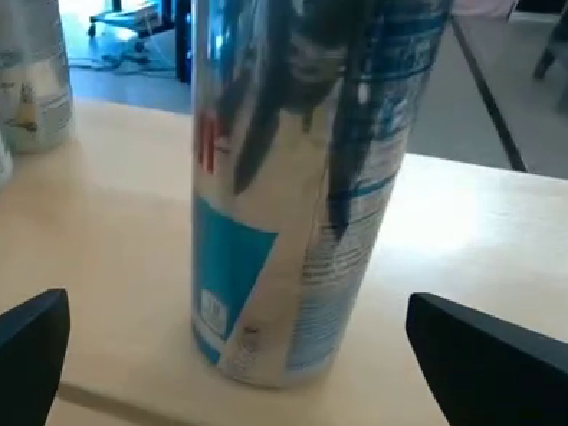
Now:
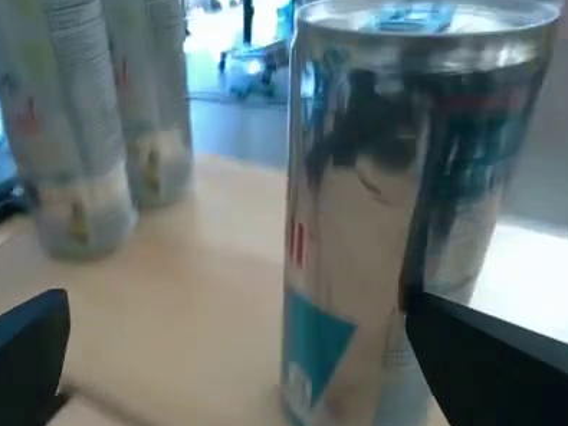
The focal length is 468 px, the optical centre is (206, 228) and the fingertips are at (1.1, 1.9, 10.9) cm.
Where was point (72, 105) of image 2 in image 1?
out of view
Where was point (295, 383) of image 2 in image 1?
[208, 311]
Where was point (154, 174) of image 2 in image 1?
[29, 113]
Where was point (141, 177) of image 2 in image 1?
[14, 117]
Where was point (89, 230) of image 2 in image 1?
out of view
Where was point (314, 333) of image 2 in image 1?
[227, 251]
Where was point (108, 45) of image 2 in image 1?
out of view
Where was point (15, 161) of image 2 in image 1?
out of view
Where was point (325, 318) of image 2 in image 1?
[241, 230]
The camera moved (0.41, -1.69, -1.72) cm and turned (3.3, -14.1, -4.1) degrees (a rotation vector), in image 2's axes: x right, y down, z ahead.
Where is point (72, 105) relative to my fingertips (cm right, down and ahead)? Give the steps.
In image 1: out of view, so can't triangulate
Depth ≈ 20.3 cm
Right of the camera = (x - centre x) × depth / focal length = (72 - 206) × 20.3 / 468 = -5.8 cm
Down from the camera = (y - centre y) × depth / focal length = (105 - 228) × 20.3 / 468 = -5.3 cm
From the fingertips = (right, down, depth) - fingertips = (-5.8, -5.3, 20.3) - (1.1, 1.9, 10.9) = (-6.9, -7.2, 9.4) cm
Between the fingers? no
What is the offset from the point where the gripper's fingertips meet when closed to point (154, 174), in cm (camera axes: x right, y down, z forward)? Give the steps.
In image 1: (29, 113)
Lens distortion: small
Corrected for the turn = (29, 113) rotated by (-3.3, 14.1, 4.1) degrees = (160, 139)
Disparity in y = 139 - 174 = -35 px
Pixels from centre = 139 - 228 = -89 px
Depth = (focal length × move down - pixels from centre × move ahead) / disparity = (468 × (-1.69) - (-89) × (-1.72)) / (-35) = (-790.92 - 153.08) / (-35) = -944 / (-35) = 27.0 cm
Right of the camera = (x - centre x) × depth / focal length = (154 - 206) × 27.0 / 468 = -3.0 cm
Down from the camera = (y - centre y) × depth / focal length = (174 - 228) × 27.0 / 468 = -3.1 cm
From the fingertips = (right, down, depth) - fingertips = (-3.0, -3.1, 27.0) - (1.1, 1.9, 10.9) = (-4.1, -5.0, 16.1) cm
Between the fingers? no
